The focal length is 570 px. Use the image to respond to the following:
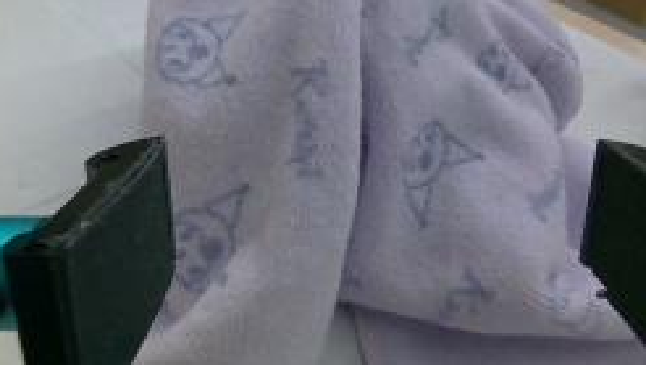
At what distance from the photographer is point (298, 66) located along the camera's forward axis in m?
0.13

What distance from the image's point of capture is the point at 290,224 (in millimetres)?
132

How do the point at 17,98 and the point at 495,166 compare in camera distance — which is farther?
the point at 17,98

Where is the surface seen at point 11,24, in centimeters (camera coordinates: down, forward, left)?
(-8.0, 28.4, 15.8)

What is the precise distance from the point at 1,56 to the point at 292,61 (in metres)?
0.19

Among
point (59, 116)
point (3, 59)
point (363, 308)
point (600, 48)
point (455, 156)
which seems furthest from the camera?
point (600, 48)

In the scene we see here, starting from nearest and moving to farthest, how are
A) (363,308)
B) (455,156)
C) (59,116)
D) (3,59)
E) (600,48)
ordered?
(455,156)
(363,308)
(59,116)
(3,59)
(600,48)

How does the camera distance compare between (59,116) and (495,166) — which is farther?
(59,116)

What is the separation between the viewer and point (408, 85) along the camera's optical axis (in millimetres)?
156

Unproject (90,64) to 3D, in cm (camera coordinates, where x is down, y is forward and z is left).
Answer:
(-5.7, 27.0, 11.2)

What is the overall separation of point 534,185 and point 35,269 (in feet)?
0.47

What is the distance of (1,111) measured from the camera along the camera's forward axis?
0.23 m

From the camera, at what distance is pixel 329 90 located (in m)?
0.13

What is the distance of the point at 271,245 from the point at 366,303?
0.170 feet

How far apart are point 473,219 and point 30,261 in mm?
120

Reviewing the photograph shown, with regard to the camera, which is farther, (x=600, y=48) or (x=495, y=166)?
(x=600, y=48)

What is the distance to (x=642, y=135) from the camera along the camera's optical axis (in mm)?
327

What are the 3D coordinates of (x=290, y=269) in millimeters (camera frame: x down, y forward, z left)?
(19, 131, 7)

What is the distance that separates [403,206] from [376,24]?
0.05 m

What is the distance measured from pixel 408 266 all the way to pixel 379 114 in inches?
1.72

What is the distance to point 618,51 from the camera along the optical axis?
16.72 inches

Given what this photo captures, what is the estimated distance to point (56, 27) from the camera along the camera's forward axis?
0.948ft

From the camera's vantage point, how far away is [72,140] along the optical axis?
0.744ft
